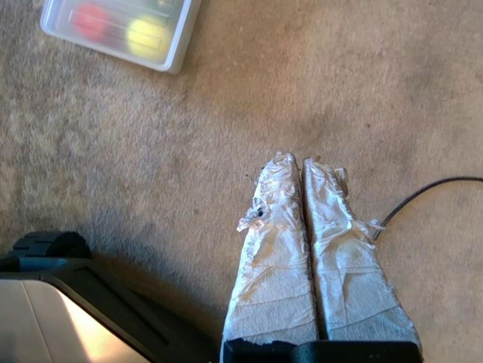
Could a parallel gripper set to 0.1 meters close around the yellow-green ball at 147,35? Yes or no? yes
